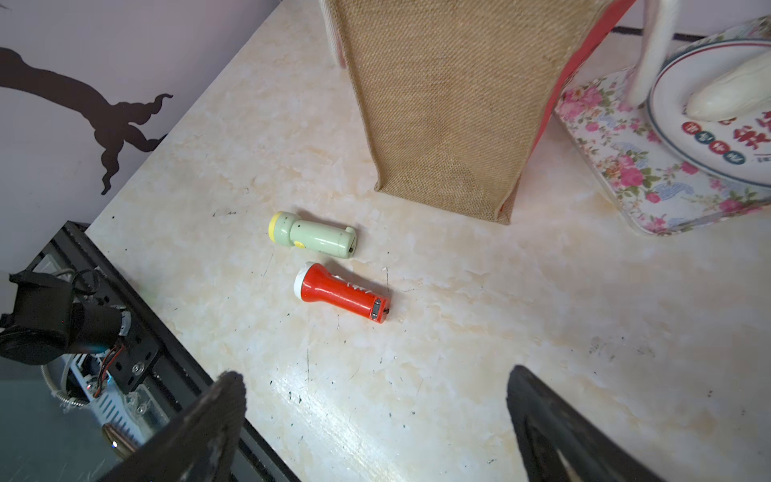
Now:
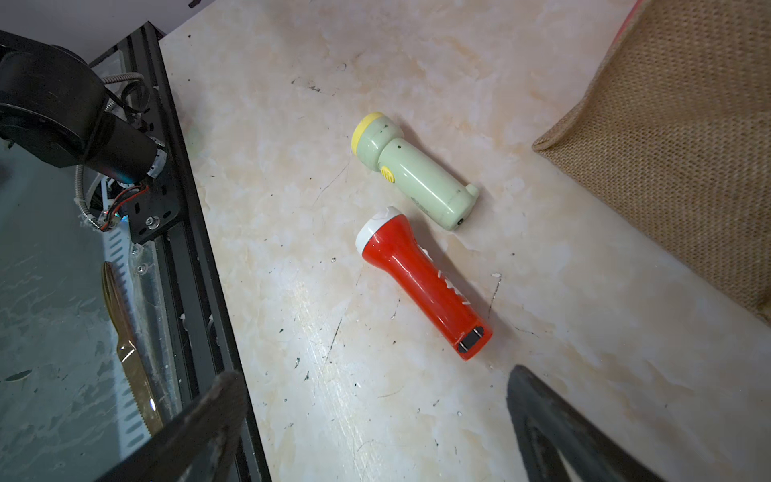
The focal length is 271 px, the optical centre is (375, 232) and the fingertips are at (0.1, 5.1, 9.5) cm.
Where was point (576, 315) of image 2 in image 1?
[429, 266]
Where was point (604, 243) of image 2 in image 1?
[427, 222]
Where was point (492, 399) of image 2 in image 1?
[408, 337]
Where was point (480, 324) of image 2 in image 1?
[377, 297]
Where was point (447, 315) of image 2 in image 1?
[361, 303]
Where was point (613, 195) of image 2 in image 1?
[419, 197]
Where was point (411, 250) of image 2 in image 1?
[327, 279]
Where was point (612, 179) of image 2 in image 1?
[413, 190]
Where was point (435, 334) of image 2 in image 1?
[365, 321]
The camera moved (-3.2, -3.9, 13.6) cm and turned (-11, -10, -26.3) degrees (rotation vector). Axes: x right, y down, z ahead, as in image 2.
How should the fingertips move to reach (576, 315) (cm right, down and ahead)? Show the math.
Same point in image 1: (429, 266)
Lens distortion: small
Corrected for the turn = (429, 266) rotated by (11, 10, 26.3) degrees = (468, 248)
Disparity in x = 468 - 576 = -108 px
Pixels from centre = 468 - 375 = 93 px
Depth = (focal length · move right - pixels from centre · move ahead) / disparity = (271 · (-3.2) - 93 · 13.6) / (-108) = (-867.2 - 1264.8) / (-108) = -2132 / (-108) = 19.7 cm
Right of the camera ≈ 14.7 cm
Down from the camera ≈ 5.7 cm
Offset = (right, down, depth) - fingertips = (14.7, 5.7, 19.7) - (0.1, 5.1, 9.5) = (14.6, 0.6, 10.2) cm
Would closing now pinch that exact spot? no
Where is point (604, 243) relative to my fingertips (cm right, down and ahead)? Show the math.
Same point in image 1: (427, 222)
Lens distortion: small
Corrected for the turn = (427, 222) rotated by (11, 10, 26.3) degrees = (489, 206)
Disparity in x = 489 - 604 = -115 px
Pixels from centre = 489 - 375 = 114 px
Depth = (focal length · move right - pixels from centre · move ahead) / disparity = (271 · (-3.2) - 114 · 13.6) / (-115) = (-867.2 - 1550.4) / (-115) = -2417.6 / (-115) = 21.0 cm
Right of the camera ≈ 17.9 cm
Down from the camera ≈ 0.8 cm
Offset = (right, down, depth) - fingertips = (17.9, 0.8, 21.0) - (0.1, 5.1, 9.5) = (17.8, -4.3, 11.5) cm
Would closing now pinch that exact spot? no
